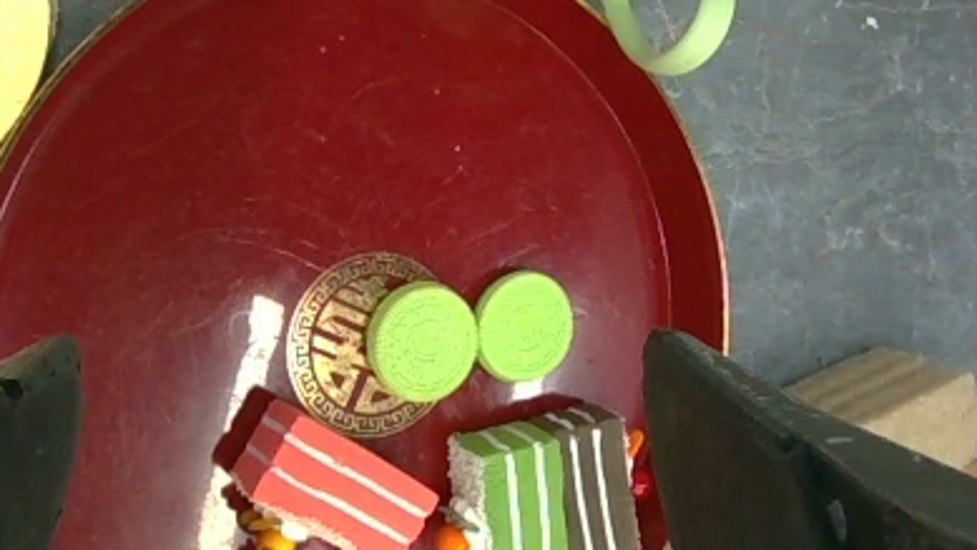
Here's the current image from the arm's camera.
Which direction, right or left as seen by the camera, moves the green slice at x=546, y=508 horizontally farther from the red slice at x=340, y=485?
right
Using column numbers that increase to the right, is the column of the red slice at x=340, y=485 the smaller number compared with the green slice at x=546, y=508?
yes
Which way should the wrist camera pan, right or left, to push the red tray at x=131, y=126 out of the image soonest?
right
